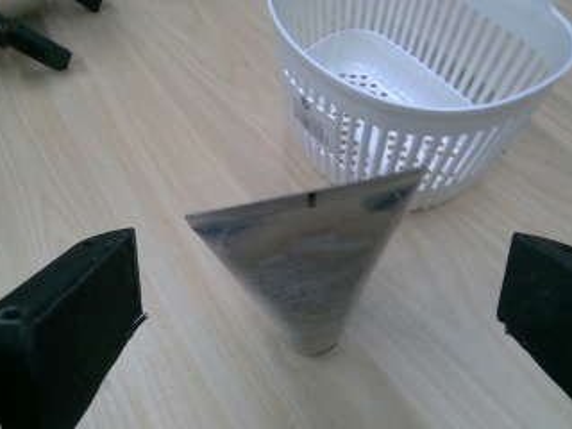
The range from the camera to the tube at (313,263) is 11.7cm.
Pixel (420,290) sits 22.8cm from the camera.
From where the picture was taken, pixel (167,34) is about 35.1cm away.
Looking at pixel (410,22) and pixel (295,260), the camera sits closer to pixel (295,260).
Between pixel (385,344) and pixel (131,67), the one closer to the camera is pixel (385,344).
